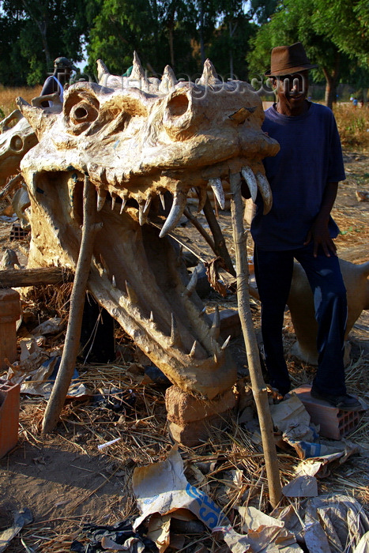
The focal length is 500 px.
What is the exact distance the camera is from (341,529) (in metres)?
2.15

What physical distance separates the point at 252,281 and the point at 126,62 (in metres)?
24.9

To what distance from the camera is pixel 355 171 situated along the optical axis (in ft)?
42.8

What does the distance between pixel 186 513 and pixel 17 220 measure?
20.0ft

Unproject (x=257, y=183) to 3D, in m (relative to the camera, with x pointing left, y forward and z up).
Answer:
(-0.33, 2.24, 0.42)

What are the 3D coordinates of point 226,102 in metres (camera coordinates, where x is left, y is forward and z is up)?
(-0.18, 2.20, 0.77)

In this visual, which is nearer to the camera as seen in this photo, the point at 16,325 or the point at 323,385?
the point at 323,385

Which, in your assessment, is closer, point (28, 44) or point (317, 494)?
point (317, 494)

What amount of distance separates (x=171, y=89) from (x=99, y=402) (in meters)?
1.93

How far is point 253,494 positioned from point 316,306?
1.11m

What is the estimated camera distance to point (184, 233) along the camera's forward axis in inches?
301

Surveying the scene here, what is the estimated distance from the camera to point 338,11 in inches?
554

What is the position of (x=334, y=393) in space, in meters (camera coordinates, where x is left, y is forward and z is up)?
(-0.86, 2.84, -0.66)

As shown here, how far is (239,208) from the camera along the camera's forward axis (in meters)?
2.10

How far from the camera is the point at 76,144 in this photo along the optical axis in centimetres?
284

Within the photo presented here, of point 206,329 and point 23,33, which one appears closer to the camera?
point 206,329

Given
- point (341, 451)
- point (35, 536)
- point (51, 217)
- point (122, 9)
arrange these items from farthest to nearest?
point (122, 9), point (51, 217), point (341, 451), point (35, 536)

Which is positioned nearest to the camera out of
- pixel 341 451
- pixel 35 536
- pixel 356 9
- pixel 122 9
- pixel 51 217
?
pixel 35 536

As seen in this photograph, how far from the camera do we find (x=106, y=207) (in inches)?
120

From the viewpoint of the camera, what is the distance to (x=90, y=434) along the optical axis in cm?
285

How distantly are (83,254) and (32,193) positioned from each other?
621 millimetres

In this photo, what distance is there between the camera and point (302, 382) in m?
3.50

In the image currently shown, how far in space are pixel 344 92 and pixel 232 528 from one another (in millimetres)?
50520
